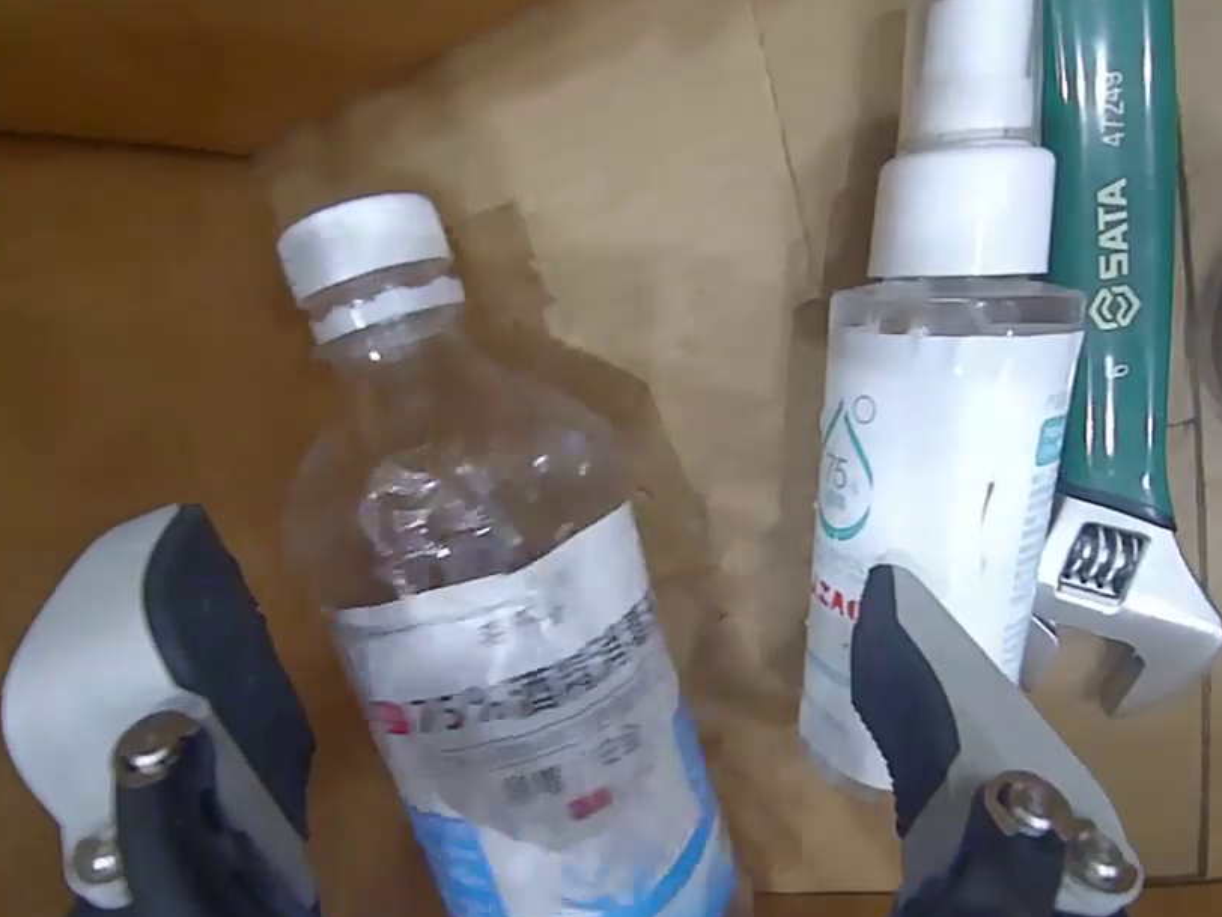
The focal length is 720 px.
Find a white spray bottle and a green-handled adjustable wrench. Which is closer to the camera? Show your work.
White spray bottle: pixel (953, 359), depth ≈ 10.8 cm
Green-handled adjustable wrench: pixel (1114, 574), depth ≈ 13.0 cm
Compare the depths: 10.8 < 13.0
Answer: white spray bottle
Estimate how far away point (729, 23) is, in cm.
13.1
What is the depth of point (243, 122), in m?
0.148
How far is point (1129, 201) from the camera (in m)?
0.109
